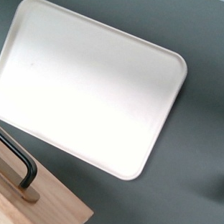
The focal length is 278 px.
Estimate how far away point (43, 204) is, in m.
0.332
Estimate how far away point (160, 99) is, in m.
0.547
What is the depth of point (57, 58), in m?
0.579
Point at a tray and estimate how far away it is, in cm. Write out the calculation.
Location: (85, 85)
Edges: (2, 48), (164, 123)
Apparent size = √((164 − 2)² + (123 − 48)²) = 179 px
True size ≈ 38.5 cm
Distance = focal length × true size / apparent size = 278 × 38.5 / 179 = 59.8 cm
